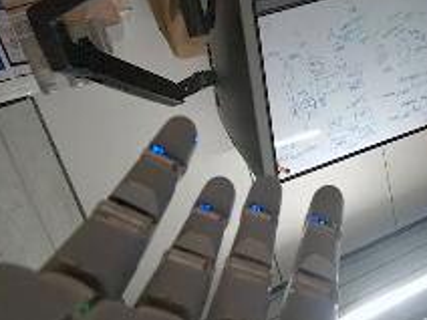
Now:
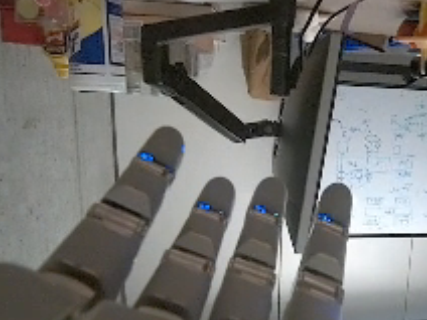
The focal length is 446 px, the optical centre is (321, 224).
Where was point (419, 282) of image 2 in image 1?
[401, 185]
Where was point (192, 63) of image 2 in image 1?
[101, 38]
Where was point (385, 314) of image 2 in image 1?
[378, 229]
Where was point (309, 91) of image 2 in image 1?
[230, 27]
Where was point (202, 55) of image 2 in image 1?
[110, 27]
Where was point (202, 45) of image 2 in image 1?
[106, 16]
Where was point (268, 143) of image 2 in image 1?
[208, 95]
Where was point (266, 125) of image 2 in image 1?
[200, 77]
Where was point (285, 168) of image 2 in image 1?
[230, 115]
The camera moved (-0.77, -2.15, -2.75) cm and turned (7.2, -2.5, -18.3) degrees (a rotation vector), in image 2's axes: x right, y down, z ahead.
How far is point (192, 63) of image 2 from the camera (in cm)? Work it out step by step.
Match in image 1: (101, 38)
Lens distortion: small, but non-square pixels can throw off triangulation
Depth: about 119.6 cm
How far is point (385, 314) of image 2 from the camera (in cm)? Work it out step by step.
Match in image 1: (378, 229)
Lens distortion: small, but non-square pixels can throw off triangulation
Depth: about 294.2 cm
